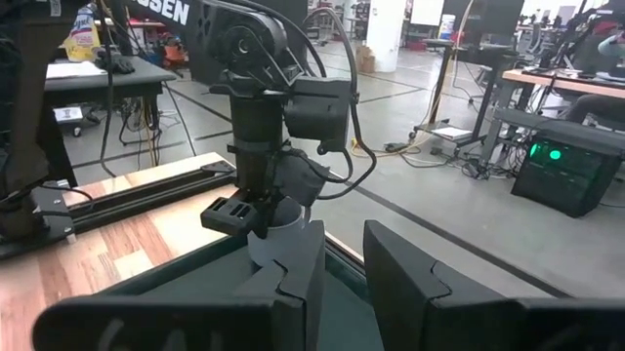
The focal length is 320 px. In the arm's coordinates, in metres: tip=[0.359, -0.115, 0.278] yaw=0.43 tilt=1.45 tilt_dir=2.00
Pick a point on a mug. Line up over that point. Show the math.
Mug: at (280, 233)
Where the gripper would land: below the picture
Gap right in the picture ≈ -0.042 m
Gap up in the picture ≈ 0.273 m
Picture right, in the arm's axes = (cos(yaw), sin(yaw)) = (cos(0.43), sin(0.43)) = (0.909, 0.417)
Picture up, in the arm's axes = (-sin(yaw), cos(yaw)) = (-0.417, 0.909)
Move = gap right × picture right + gap up × picture up = -0.042 × (0.909, 0.417) + 0.273 × (-0.417, 0.909) = (-0.152, 0.231) m
Goal = tip + move = (0.359, -0.115) + (-0.152, 0.231) = (0.207, 0.116) m
Distance to move = √((-0.152)² + 0.231²) = 0.277 m
Already lined up (within 0.02 m)? 0.277 ≥ 0.02, so no
